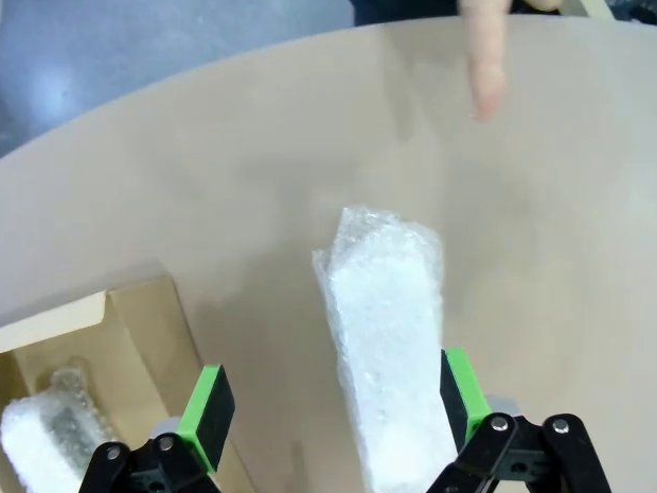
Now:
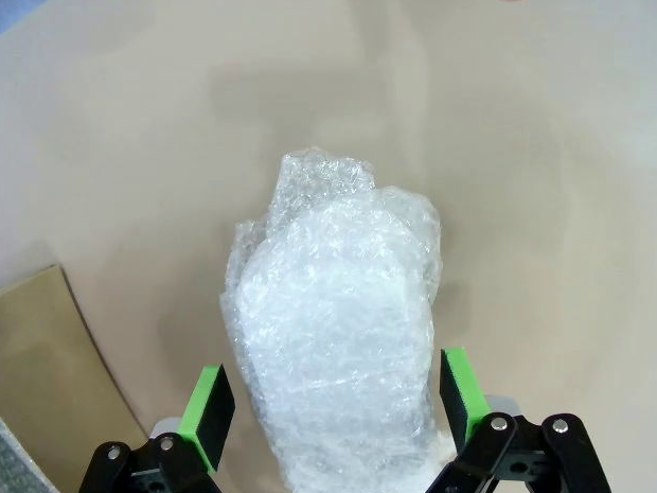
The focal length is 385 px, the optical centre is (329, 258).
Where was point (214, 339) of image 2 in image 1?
[287, 337]
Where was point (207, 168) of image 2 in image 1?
[293, 214]
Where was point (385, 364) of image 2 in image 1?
[417, 318]
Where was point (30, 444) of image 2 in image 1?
[152, 392]
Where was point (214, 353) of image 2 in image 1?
[286, 348]
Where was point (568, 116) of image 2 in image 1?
[536, 182]
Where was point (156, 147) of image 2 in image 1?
[257, 198]
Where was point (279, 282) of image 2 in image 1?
[360, 269]
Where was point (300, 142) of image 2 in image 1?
[356, 201]
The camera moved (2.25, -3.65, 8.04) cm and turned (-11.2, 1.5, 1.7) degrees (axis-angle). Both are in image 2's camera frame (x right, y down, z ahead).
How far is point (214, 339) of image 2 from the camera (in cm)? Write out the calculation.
Match in image 1: (287, 337)
Lens distortion: small
With the camera's turn undone = (287, 337) rotated by (11.2, -1.5, -1.7) degrees = (279, 262)
Disparity in y = 262 − 339 = -77 px
Pixels from centre = 262 − 258 = 4 px
Depth = (focal length × move down − pixels from centre × move ahead) ÷ disparity = (385 × (-3.65) − 4 × 8.04) ÷ (-77) = (-1405.25 − 32.16) ÷ (-77) = -1437.41 ÷ (-77) = 18.7 cm
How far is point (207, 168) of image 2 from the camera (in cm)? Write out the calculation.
Match in image 1: (293, 214)
Lens distortion: too large to triangulate
Estimated depth ≈ 16.1 cm
